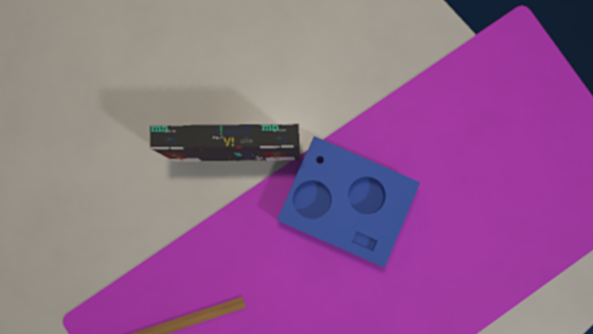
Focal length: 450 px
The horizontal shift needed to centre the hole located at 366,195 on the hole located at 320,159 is 6.5 centimeters.
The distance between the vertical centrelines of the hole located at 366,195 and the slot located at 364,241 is 5.1 centimeters.
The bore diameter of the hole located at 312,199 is 4.3 centimeters.
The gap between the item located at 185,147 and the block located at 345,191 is 0.5 centimeters.
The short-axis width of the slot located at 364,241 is 1.3 centimeters.
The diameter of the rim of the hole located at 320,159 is 0.9 centimeters.
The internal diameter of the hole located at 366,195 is 4.2 centimeters.
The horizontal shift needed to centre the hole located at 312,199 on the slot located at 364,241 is 7.4 centimeters.
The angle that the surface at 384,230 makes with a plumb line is 90 deg.
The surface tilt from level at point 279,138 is 0 deg.
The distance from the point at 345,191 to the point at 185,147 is 17.6 centimeters.
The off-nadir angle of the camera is 8 deg.
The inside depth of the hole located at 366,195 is 1.9 centimeters.
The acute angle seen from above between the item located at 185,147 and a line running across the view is 1 deg.
